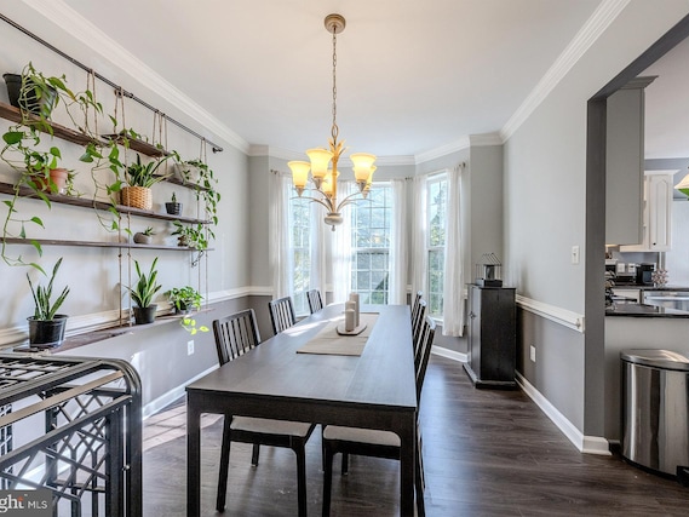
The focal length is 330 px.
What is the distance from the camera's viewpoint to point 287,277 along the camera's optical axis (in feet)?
14.4

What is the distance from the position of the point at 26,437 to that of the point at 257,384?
4.69 ft

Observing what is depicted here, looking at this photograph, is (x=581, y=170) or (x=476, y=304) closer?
(x=581, y=170)

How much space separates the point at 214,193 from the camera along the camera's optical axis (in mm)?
3415

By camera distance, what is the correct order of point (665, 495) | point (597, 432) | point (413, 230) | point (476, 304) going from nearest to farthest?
point (665, 495), point (597, 432), point (476, 304), point (413, 230)

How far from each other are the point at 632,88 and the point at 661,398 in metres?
2.06

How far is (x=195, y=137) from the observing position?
3286 mm

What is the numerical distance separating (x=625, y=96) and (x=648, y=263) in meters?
3.52

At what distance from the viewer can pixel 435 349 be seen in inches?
171

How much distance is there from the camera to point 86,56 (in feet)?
7.13

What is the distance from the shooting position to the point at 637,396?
1.98 m

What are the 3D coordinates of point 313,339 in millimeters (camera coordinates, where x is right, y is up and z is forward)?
(-196, -517, 2129)

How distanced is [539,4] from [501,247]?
249 centimetres

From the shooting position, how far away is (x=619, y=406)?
83.9 inches

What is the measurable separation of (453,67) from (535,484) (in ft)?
9.19

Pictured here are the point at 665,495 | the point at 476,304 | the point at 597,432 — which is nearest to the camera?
the point at 665,495

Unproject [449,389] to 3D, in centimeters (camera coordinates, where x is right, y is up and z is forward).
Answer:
(101, -125, 315)

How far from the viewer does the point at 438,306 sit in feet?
14.1

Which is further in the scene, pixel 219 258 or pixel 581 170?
pixel 219 258

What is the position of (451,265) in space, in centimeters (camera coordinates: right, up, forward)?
(130, -9, 399)

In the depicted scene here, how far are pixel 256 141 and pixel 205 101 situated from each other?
3.51 feet

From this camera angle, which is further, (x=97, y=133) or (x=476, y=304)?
(x=476, y=304)

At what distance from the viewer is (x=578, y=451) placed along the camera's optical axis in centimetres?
214
